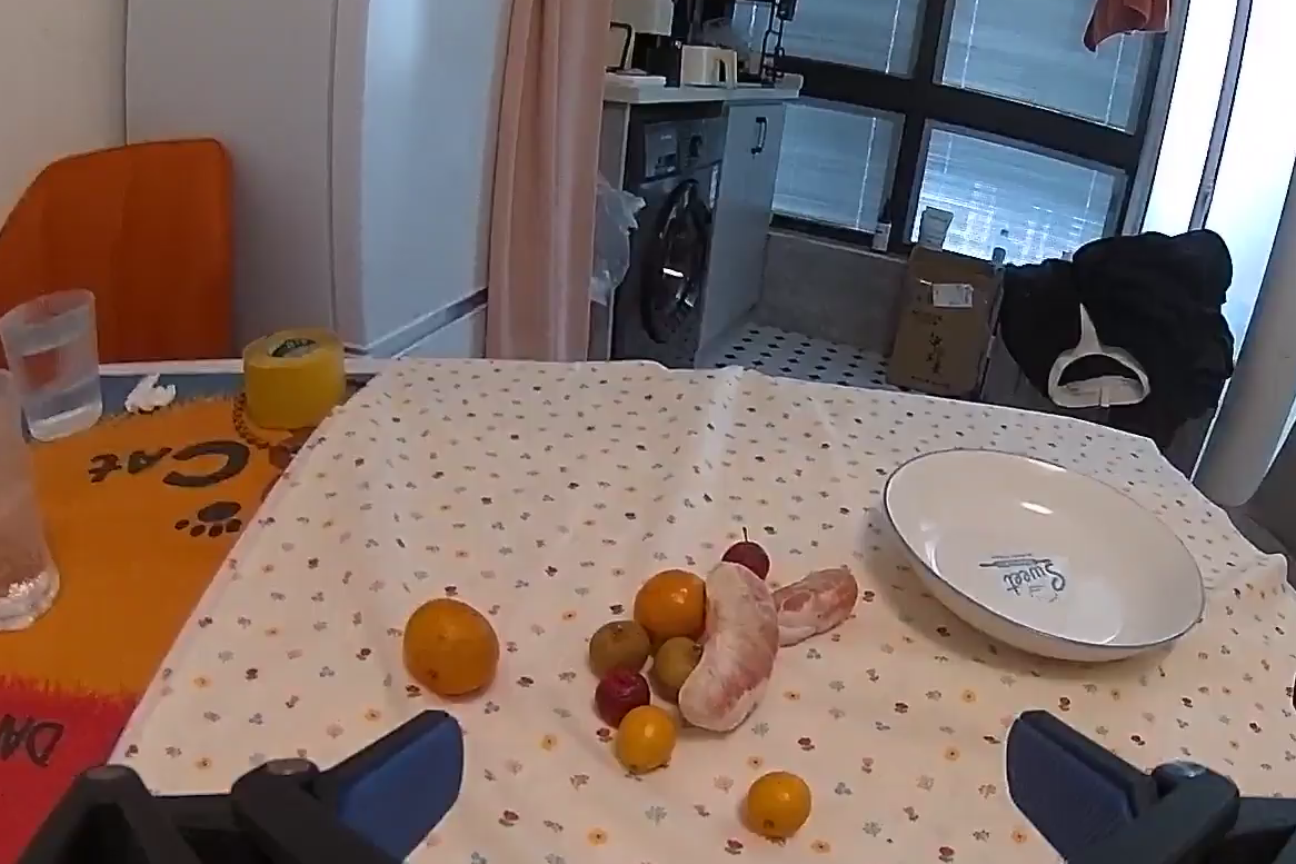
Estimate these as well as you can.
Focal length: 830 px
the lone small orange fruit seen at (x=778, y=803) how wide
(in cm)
2.7 cm

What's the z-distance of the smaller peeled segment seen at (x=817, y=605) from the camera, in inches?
16.3 in

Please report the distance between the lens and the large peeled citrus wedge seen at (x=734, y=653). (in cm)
36.3 cm

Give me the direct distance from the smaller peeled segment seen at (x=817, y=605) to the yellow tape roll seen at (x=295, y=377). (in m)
0.399 m

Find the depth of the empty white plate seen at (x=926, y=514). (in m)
0.507 m

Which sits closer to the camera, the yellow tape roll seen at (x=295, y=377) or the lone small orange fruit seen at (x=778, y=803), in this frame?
the lone small orange fruit

